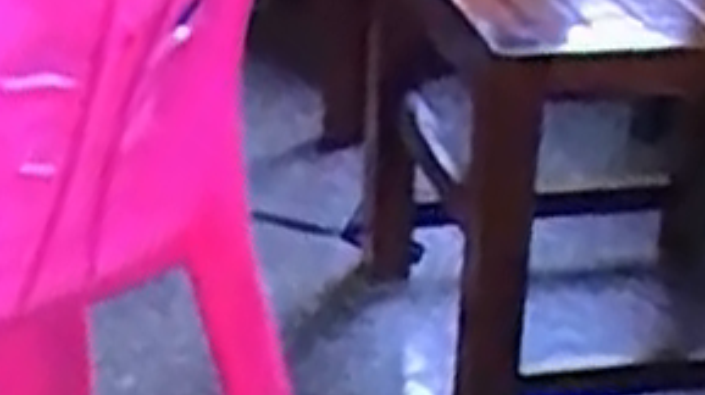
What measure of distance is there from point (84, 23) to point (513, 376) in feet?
2.54

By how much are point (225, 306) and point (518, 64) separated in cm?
37.3

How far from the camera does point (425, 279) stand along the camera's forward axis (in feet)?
5.46

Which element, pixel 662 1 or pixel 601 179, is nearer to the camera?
pixel 662 1

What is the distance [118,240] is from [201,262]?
7.2 centimetres

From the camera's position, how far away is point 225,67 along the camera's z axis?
897 millimetres

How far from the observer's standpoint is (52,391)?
4.576 feet

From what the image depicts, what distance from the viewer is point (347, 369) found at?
1.54 metres

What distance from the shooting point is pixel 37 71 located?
76.3cm

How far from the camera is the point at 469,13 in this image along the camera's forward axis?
4.496 ft

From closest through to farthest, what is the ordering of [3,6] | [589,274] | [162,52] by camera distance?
[3,6] → [162,52] → [589,274]

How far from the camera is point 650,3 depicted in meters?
1.38

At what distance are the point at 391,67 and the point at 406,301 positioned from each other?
0.773 ft

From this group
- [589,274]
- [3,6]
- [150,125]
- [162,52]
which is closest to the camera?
[3,6]

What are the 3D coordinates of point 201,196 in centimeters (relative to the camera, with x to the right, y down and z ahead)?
(-8.9, -0.1, 95.3)

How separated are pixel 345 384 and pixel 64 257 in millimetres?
704

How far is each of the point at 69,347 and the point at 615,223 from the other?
630mm

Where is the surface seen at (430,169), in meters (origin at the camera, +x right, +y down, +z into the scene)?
(0.073, -0.026, 1.509)

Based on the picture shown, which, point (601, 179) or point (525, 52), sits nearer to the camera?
point (525, 52)

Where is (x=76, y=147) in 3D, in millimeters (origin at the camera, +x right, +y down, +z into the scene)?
(-141, -26, 832)

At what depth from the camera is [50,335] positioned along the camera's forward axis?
137.9 centimetres

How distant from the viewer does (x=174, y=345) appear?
1.58m

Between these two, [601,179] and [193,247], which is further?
[601,179]
